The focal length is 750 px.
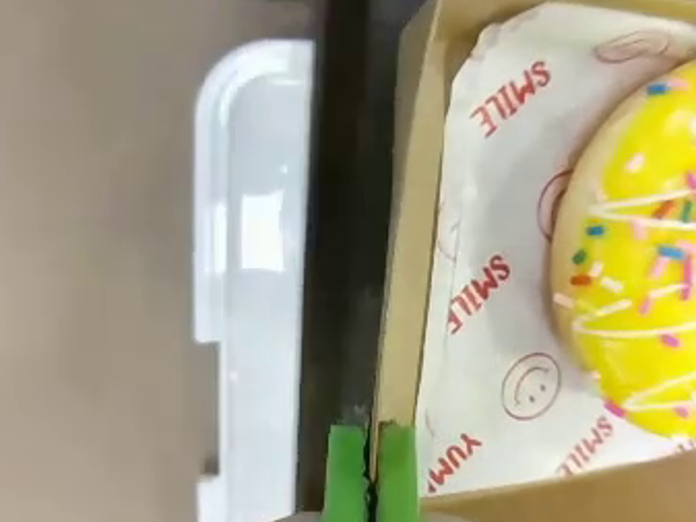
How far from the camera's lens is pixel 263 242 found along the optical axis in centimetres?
44.8

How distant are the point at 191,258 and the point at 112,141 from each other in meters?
0.087

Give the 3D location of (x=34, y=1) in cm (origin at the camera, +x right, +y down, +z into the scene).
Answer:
(-18.8, -15.6, 40.4)

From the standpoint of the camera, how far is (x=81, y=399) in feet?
1.573

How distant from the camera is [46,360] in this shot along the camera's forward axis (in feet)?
1.541

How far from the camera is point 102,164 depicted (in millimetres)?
436

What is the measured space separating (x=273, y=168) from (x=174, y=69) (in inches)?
3.28

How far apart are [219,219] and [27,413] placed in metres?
0.204

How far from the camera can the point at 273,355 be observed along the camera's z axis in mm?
469

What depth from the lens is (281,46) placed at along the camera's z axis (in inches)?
15.64

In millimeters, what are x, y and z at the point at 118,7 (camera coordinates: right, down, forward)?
(-134, -150, 410)

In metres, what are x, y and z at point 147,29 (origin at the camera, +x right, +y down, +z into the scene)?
(-0.117, -0.136, 0.415)

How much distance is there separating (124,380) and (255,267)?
0.121m

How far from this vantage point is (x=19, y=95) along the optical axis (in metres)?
0.420

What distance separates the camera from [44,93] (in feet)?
1.382

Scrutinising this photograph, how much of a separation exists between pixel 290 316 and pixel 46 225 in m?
0.164

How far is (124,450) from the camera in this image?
1.613ft
